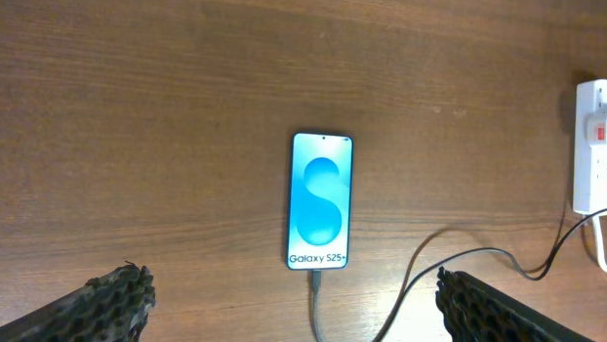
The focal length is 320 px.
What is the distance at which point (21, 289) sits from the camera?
0.294 m

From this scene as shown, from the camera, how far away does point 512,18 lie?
0.468 metres

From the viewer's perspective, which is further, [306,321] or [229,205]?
[306,321]

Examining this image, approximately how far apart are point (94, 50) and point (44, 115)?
0.079 m

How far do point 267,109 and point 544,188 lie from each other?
438mm

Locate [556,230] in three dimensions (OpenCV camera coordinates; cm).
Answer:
(39.5, 9.2, 49.2)

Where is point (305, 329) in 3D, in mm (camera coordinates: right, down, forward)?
(3, 189, 374)

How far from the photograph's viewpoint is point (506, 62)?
0.465 m

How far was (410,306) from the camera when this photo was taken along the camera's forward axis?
1.363 ft

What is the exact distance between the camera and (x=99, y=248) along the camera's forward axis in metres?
0.312

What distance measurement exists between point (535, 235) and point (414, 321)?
237 millimetres

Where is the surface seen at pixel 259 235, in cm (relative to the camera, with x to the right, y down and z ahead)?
(-5.0, 7.2, 35.8)

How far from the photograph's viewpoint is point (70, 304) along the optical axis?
0.068 m

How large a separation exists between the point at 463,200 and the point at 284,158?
0.854 feet

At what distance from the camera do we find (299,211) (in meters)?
0.363

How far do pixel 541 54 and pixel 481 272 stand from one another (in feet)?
1.123

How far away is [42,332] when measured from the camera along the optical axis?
6.0cm

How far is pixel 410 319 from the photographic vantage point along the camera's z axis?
41.6 centimetres

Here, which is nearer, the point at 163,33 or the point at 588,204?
the point at 163,33

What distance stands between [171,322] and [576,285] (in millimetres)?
604

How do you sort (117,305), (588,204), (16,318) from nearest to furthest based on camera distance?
(117,305) < (16,318) < (588,204)

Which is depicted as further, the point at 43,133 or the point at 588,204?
the point at 588,204

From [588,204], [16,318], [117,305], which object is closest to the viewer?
[117,305]
